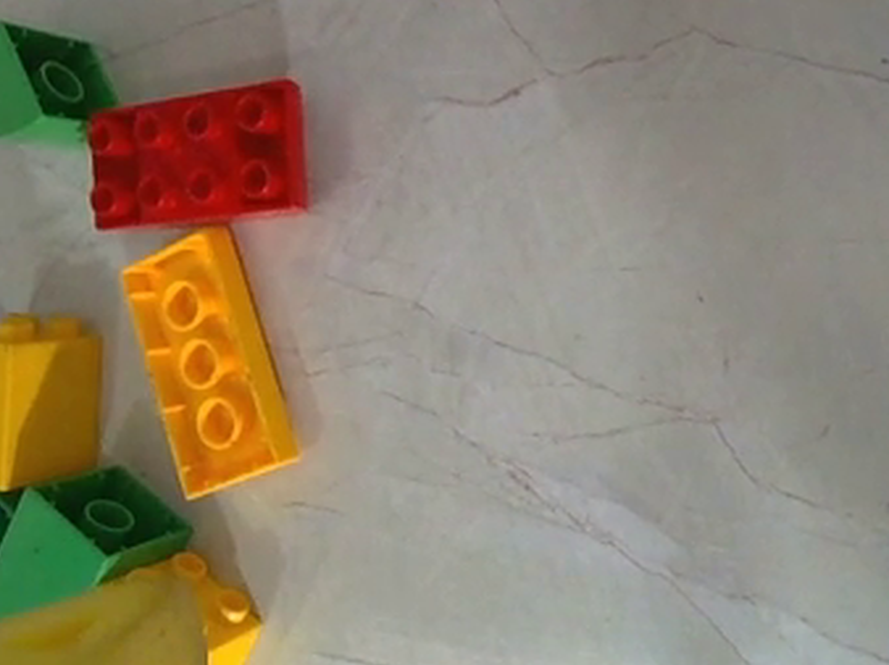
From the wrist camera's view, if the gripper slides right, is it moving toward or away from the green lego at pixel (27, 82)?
Away from.
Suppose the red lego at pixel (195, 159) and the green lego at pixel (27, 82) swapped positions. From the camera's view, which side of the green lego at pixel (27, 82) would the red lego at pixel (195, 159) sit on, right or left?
Left.
